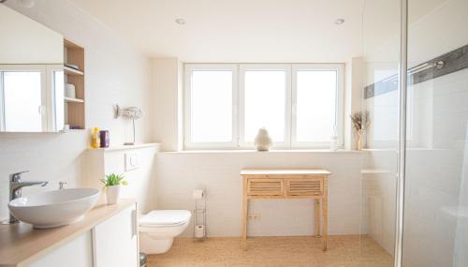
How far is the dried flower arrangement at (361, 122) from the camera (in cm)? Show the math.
Opposite edges: (351, 122), (369, 118)
Actual size ≈ 22.5 cm
Size in the image = √((369 - 351)² + (122 - 118)²) = 18 px
Focal length ≈ 220 px
Distance = focal length · actual size / size in the image = 220 · 22.5 / 18 = 275.0 cm
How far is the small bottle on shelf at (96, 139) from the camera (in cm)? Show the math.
Opposite edges: (96, 126), (95, 148)
Actual size ≈ 17.2 cm
Size in the image = √((96 - 95)² + (148 - 126)²) = 22 px
Distance = focal length · actual size / size in the image = 220 · 17.2 / 22 = 172.0 cm
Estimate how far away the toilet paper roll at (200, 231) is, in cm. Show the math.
Opposite edges: (199, 224), (199, 238)
Actual size ≈ 16.0 cm
Size in the image = 238 - 224 = 14 px
Distance = focal length · actual size / size in the image = 220 · 16.0 / 14 = 251.4 cm
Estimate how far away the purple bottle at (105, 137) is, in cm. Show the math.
Opposite edges: (104, 129), (104, 148)
Actual size ≈ 14.7 cm
Size in the image = 148 - 129 = 19 px
Distance = focal length · actual size / size in the image = 220 · 14.7 / 19 = 170.2 cm
